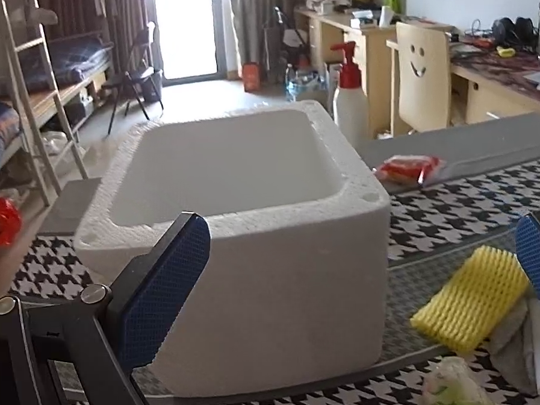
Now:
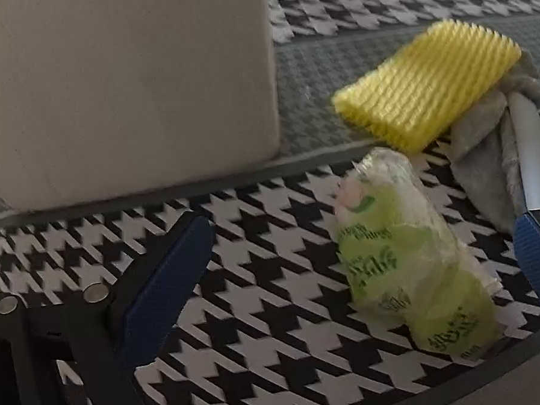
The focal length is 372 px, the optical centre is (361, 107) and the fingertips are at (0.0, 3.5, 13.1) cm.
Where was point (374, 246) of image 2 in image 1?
out of view
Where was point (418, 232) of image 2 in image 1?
[473, 404]
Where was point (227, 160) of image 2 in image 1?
[348, 366]
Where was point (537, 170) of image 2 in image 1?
out of view
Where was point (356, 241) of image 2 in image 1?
out of view
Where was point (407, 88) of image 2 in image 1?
[460, 312]
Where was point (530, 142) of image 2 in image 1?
out of view
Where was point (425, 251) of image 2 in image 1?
out of view
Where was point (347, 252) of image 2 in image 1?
out of view
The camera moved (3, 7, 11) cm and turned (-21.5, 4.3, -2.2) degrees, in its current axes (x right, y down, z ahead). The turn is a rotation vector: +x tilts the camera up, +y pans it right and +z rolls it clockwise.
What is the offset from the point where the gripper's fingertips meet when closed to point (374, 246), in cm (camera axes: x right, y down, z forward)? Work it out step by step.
In image 1: out of view, so can't triangulate
Depth by eye ≈ 12.8 cm
Right of the camera ≈ 0.5 cm
Down from the camera ≈ 5.0 cm
From the fingertips = (right, down, depth) - fingertips = (0.5, 5.0, 12.8) - (0.0, 3.5, 13.1) = (0.5, 1.5, -0.3) cm
Between the fingers? maybe
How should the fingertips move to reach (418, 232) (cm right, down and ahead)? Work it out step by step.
In image 1: (473, 404)
Lens distortion: too large to triangulate
Depth by eye ≈ 12.3 cm
Right of the camera ≈ 1.9 cm
Down from the camera ≈ 4.3 cm
From the fingertips = (right, down, depth) - fingertips = (1.9, 4.3, 12.3) - (0.0, 3.5, 13.1) = (1.9, 0.8, -0.8) cm
Between the fingers? yes
